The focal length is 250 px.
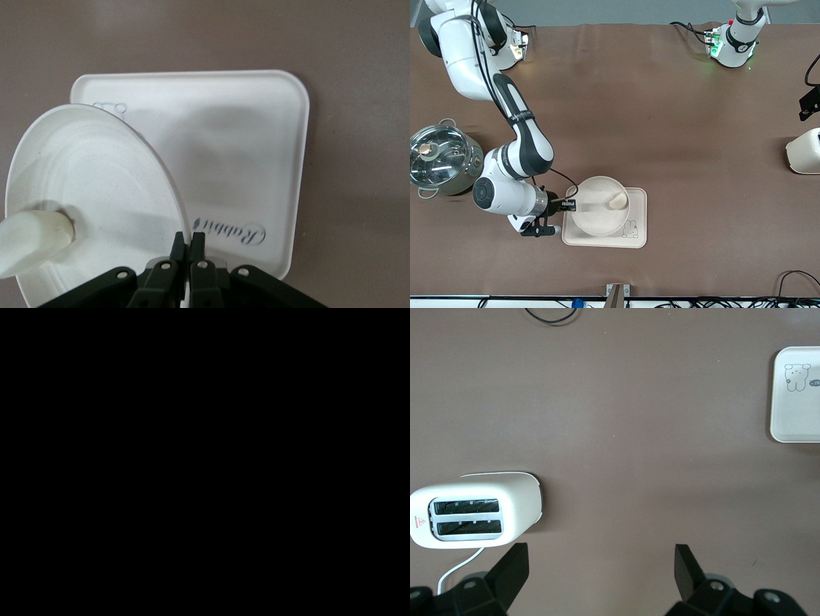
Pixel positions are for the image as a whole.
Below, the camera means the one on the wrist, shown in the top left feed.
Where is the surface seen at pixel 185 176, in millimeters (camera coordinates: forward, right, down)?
(290, -25, 25)

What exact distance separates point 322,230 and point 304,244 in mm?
23

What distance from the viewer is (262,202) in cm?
25.8

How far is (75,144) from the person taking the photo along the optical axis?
7.98 inches

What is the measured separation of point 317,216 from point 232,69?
6.64 inches

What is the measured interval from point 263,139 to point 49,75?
0.335 meters

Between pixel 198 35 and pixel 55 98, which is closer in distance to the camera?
pixel 198 35

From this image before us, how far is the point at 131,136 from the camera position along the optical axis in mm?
174

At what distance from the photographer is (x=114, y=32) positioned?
30.6 centimetres

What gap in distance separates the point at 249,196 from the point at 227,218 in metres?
0.037

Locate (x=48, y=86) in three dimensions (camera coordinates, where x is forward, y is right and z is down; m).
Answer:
(0.374, -0.241, -0.105)

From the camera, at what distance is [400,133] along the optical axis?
7.95 inches

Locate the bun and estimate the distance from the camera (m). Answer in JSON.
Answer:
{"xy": [32, 240], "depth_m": 0.197}

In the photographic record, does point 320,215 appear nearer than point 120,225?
No

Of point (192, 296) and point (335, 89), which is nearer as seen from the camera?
point (192, 296)

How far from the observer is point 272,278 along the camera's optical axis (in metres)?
0.104

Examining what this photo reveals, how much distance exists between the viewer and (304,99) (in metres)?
0.222

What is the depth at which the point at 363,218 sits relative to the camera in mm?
223

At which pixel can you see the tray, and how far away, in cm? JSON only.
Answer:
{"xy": [256, 160], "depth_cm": 25.3}
